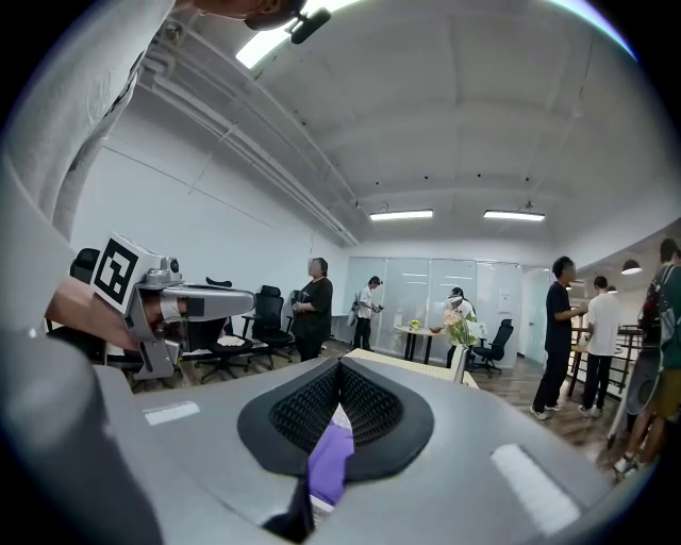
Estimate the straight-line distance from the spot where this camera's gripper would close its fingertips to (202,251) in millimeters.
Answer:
2330

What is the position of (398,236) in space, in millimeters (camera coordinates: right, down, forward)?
(1473, -962, 3931)

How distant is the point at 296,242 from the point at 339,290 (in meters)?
1.824

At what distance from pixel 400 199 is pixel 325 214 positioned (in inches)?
73.15

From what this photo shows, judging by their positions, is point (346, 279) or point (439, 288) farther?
point (346, 279)

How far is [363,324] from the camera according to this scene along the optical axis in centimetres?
327.9

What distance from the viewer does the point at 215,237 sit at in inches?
69.65

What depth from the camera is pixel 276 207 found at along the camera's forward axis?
2592 mm

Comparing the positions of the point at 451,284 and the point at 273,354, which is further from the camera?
the point at 451,284

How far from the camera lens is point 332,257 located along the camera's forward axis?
4078 mm

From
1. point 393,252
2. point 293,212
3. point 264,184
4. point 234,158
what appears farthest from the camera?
point 393,252

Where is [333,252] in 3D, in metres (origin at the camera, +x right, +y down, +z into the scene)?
(-0.191, -0.558, 4.127)

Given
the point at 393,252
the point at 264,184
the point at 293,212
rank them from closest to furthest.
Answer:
the point at 264,184, the point at 293,212, the point at 393,252

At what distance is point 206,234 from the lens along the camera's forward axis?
1.669 meters

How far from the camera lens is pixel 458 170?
2306 millimetres

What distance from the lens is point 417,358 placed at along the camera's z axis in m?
3.067

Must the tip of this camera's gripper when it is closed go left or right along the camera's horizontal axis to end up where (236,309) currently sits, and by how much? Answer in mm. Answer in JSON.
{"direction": "left", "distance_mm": 109}

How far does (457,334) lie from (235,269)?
2525 millimetres

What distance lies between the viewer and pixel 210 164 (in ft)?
4.994

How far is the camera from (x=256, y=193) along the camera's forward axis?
2243 mm

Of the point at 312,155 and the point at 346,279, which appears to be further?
the point at 346,279

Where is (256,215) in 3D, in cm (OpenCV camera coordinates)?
(-132.8, -93.1, 229.4)

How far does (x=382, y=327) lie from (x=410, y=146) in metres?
3.777

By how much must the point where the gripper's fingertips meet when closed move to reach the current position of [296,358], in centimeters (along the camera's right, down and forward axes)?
(-74.1, 135.3, 236.4)

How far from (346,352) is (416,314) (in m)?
1.778

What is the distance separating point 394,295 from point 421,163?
2.872 metres

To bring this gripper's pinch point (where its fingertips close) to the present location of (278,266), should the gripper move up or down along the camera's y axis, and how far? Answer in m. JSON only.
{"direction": "up", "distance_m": 0.188}
